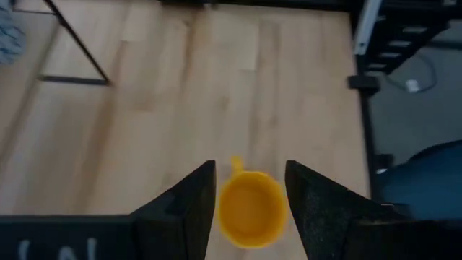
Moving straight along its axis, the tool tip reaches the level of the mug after 17.5 cm.
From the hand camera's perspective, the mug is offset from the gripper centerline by 15.6 cm down.
